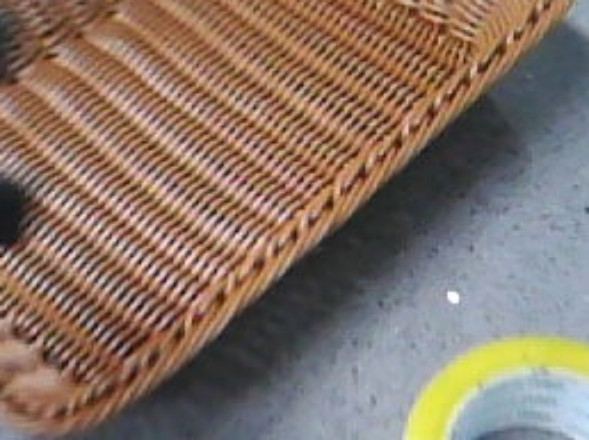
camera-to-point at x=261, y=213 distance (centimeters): 53.3
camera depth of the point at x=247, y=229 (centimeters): 52.7
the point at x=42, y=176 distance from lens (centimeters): 54.8
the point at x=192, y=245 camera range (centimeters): 52.2
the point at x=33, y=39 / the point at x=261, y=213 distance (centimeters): 15.8
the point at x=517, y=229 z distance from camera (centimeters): 53.4
